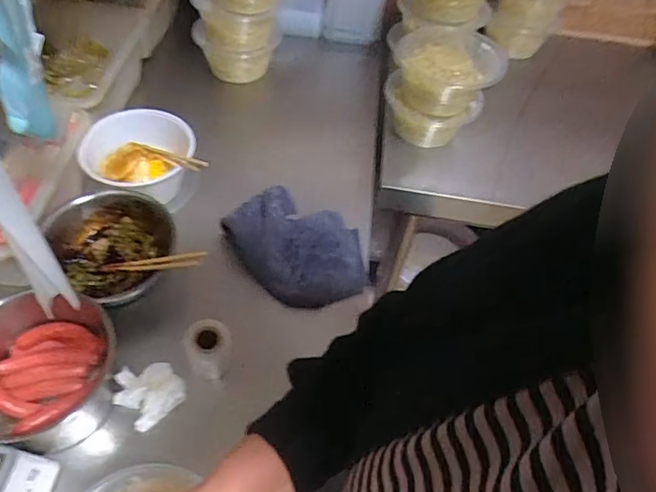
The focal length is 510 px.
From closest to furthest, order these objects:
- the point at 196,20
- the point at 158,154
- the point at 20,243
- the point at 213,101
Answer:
the point at 20,243 < the point at 158,154 < the point at 196,20 < the point at 213,101

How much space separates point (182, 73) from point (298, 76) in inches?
9.71

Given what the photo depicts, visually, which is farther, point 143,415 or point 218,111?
point 218,111

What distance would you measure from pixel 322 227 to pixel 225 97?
43.4cm

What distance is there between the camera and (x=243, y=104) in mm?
1063

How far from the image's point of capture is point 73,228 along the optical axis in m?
0.707

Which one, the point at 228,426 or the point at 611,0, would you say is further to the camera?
the point at 611,0

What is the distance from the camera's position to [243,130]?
3.617ft

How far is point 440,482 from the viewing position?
275 millimetres

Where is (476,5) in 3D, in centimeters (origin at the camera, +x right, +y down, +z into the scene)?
(27.4, -44.7, 96.9)

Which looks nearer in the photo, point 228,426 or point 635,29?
point 228,426

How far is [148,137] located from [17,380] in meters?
0.442

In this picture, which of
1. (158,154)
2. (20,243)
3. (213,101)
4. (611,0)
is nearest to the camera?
(20,243)

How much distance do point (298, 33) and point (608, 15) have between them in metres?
0.677

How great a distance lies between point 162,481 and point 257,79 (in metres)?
0.777

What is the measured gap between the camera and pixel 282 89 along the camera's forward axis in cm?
108.0

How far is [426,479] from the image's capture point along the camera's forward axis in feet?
0.927

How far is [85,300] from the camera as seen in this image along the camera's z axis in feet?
1.964

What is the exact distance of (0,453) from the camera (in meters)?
0.474

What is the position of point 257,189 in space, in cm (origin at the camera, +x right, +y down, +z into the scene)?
(-16.7, -13.1, 119.0)

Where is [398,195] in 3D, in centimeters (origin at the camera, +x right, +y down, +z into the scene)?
(12.0, -8.8, 89.1)

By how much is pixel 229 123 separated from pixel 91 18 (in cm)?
32.1

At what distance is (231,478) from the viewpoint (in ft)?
1.179
